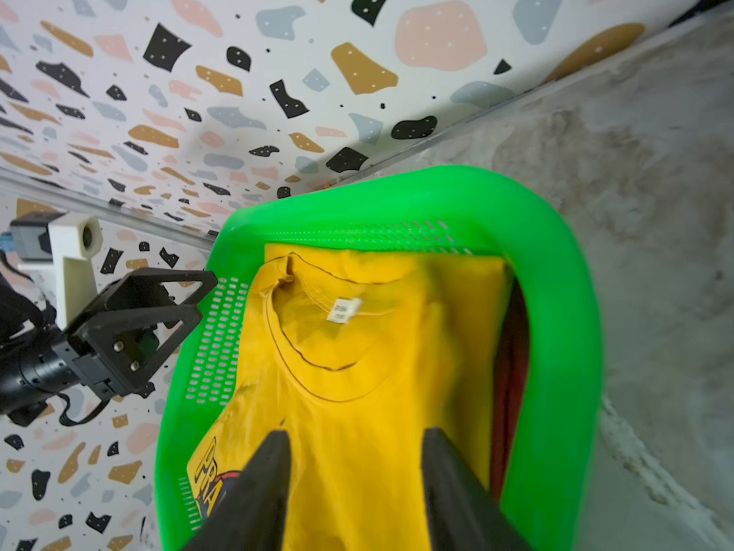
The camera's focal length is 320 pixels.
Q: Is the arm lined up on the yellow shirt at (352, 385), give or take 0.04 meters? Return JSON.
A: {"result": false}
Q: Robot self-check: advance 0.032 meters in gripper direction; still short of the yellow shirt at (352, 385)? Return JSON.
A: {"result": true}
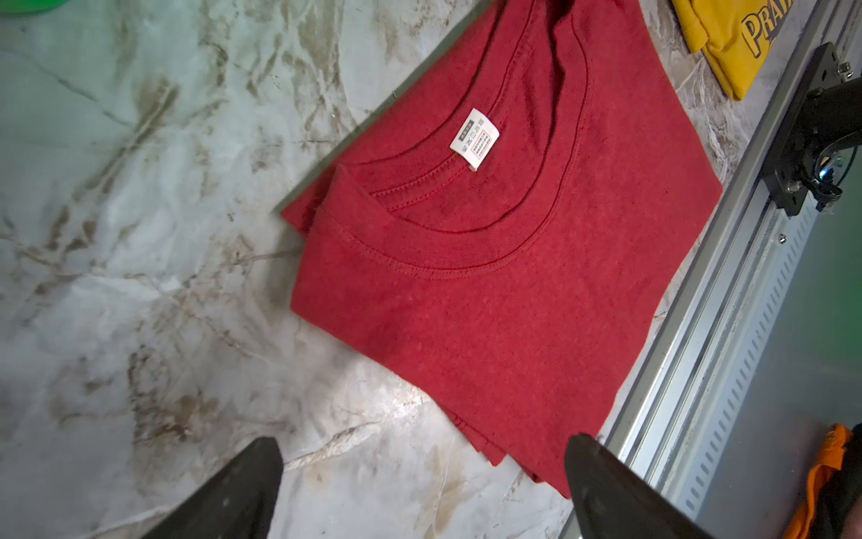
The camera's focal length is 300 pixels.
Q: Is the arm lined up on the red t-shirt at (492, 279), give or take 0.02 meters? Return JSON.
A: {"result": false}
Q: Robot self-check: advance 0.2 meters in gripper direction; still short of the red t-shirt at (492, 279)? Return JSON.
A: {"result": false}
